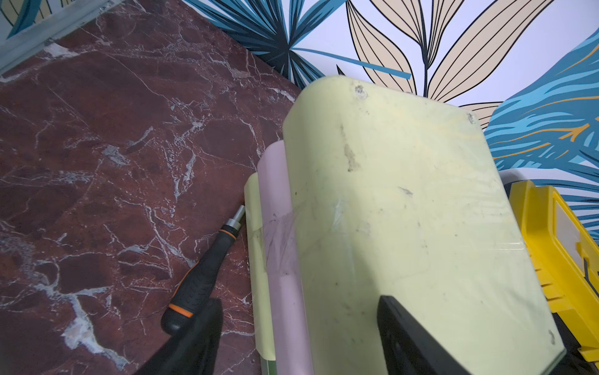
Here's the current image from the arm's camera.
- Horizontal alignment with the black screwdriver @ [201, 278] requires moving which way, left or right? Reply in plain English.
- left
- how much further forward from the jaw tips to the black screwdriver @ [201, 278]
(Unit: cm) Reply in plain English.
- About 10.7 cm.
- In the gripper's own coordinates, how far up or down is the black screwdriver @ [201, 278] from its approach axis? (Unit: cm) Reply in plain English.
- Shift 10.8 cm down.
